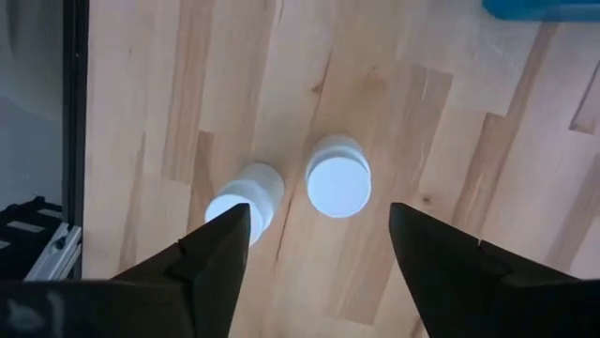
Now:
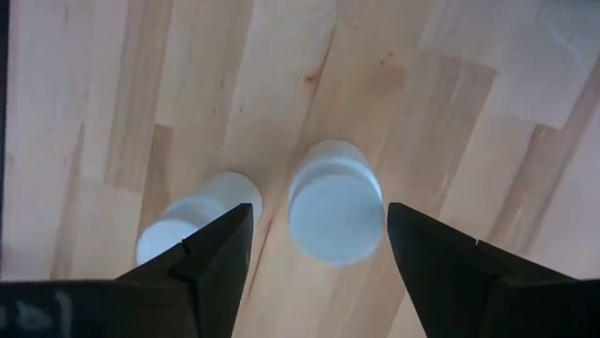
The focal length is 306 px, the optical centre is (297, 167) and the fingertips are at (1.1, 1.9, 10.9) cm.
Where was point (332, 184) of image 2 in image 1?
[335, 165]
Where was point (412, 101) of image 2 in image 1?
[393, 102]
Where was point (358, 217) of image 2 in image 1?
[354, 188]
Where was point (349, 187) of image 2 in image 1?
[347, 167]
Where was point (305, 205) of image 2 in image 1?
[317, 181]
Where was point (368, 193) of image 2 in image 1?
[361, 171]
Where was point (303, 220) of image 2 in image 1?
[318, 189]
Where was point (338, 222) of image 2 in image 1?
[342, 191]
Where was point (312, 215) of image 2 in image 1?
[324, 186]
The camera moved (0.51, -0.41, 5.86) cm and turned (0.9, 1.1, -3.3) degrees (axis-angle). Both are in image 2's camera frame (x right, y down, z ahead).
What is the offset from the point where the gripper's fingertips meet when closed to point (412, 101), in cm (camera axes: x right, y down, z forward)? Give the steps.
Same point in image 1: (393, 102)
Lens distortion: small
Corrected for the turn = (393, 102) rotated by (-0.9, -1.1, 3.3) degrees = (390, 113)
Shift in x = 390 − 412 = -22 px
Pixels from centre = 390 − 297 = 93 px
Depth = (focal length × move right − pixels from centre × move ahead) / shift = (306 × 0.51 − 93 × 5.86) / (-22) = (156.06 − 544.98) / (-22) = -388.92 / (-22) = 17.7 cm
Right of the camera = (x − centre x) × depth / focal length = (412 − 297) × 17.7 / 306 = 6.7 cm
Down from the camera = (y − centre y) × depth / focal length = (101 − 167) × 17.7 / 306 = -3.8 cm
From the fingertips = (right, down, depth) − fingertips = (6.7, -3.8, 17.7) − (1.1, 1.9, 10.9) = (5.6, -5.7, 6.8) cm
If I closed now, would that point be between the fingertips? no
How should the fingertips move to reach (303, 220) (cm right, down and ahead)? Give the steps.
Same point in image 1: (318, 189)
Lens distortion: small
Corrected for the turn = (318, 189) rotated by (-0.9, -1.1, 3.3) degrees = (311, 195)
Shift in y = 195 − 220 = -25 px
Pixels from centre = 195 − 167 = 28 px
Depth = (focal length × move down − pixels from centre × move ahead) / shift = (306 × (-0.41) − 28 × 5.86) / (-25) = (-125.46 − 164.08) / (-25) = -289.54 / (-25) = 11.6 cm
Right of the camera = (x − centre x) × depth / focal length = (303 − 297) × 11.6 / 306 = 0.2 cm
Down from the camera = (y − centre y) × depth / focal length = (220 − 167) × 11.6 / 306 = 2.0 cm
From the fingertips = (right, down, depth) − fingertips = (0.2, 2.0, 11.6) − (1.1, 1.9, 10.9) = (-0.9, 0.1, 0.7) cm
If I closed now, would that point be between the fingertips? maybe
